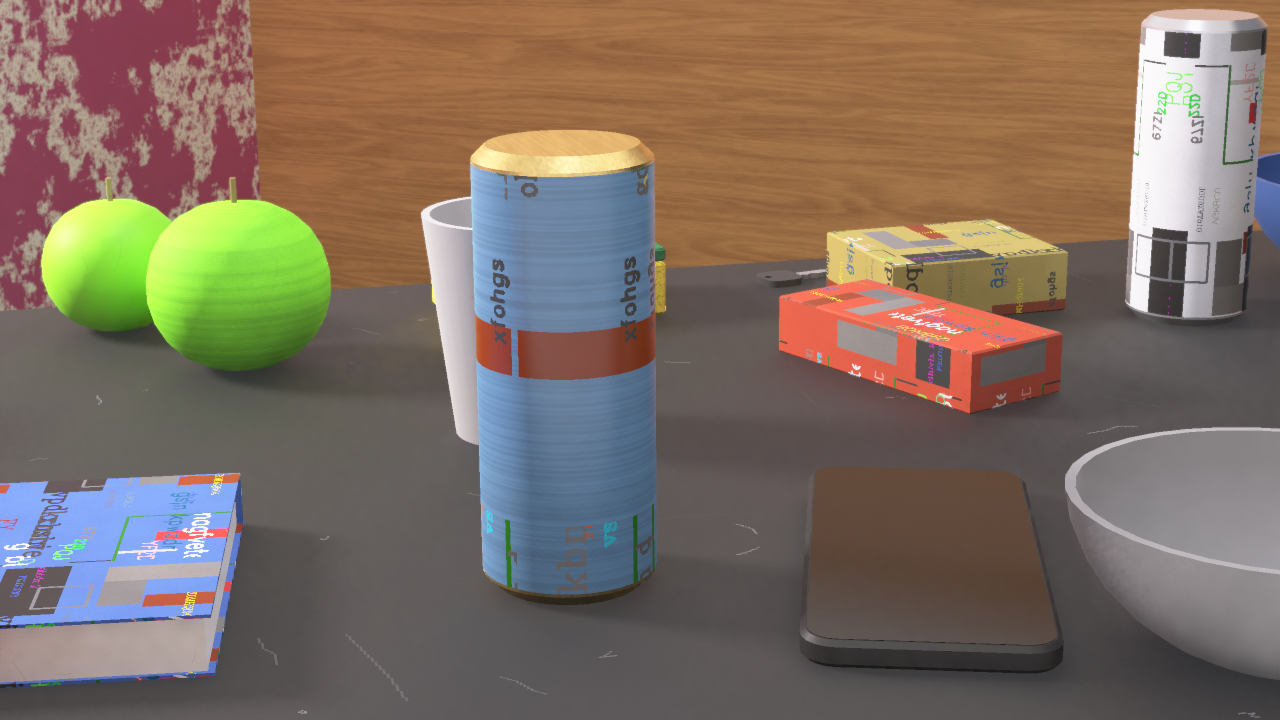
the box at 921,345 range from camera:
79.7 cm.
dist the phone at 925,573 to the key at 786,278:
39.1 cm.
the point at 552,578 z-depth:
59.9 cm.
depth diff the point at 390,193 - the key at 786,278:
374.9 cm.
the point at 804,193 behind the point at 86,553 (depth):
370.9 cm.
